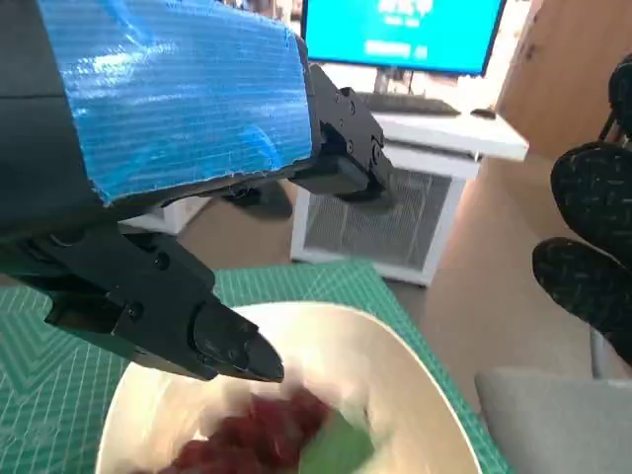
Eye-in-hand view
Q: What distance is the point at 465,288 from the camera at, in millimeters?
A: Around 1683 mm
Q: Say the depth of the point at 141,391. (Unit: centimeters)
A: Around 26.8 cm
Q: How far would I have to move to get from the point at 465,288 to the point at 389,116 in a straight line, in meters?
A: Around 0.903 m
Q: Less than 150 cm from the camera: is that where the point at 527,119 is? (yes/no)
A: No
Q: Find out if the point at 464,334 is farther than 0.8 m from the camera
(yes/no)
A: Yes
